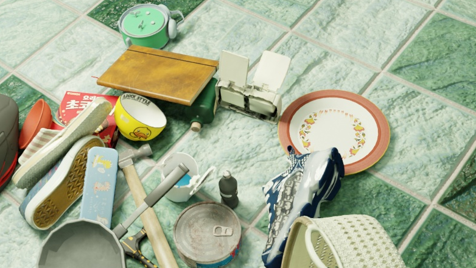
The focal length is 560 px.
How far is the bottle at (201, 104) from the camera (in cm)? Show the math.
Edges: (214, 77), (193, 131)
Physical span across the view ≈ 12.9 cm
Span in pixels = √((214 − 193)² + (131 − 77)²) = 58 px
Depth = focal length × physical span ÷ span in pixels = 560 × 12.9 ÷ 58 = 124.6 cm
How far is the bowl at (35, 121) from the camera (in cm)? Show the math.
Edges: (46, 102), (21, 149)
Physical span across the view ≈ 12.1 cm
Span in pixels = √((46 − 21)² + (149 − 102)²) = 53 px
Depth = focal length × physical span ÷ span in pixels = 560 × 12.1 ÷ 53 = 127.8 cm
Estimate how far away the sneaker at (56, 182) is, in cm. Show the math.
Edges: (103, 142), (27, 222)
Physical span across the view ≈ 23.2 cm
Span in pixels = √((103 − 27)² + (222 − 142)²) = 110 px
Depth = focal length × physical span ÷ span in pixels = 560 × 23.2 ÷ 110 = 118.1 cm
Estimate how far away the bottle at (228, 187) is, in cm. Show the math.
Edges: (227, 170), (230, 208)
Physical span across the view ≈ 7.4 cm
Span in pixels = √((230 − 227)² + (208 − 170)²) = 38 px
Depth = focal length × physical span ÷ span in pixels = 560 × 7.4 ÷ 38 = 109.1 cm
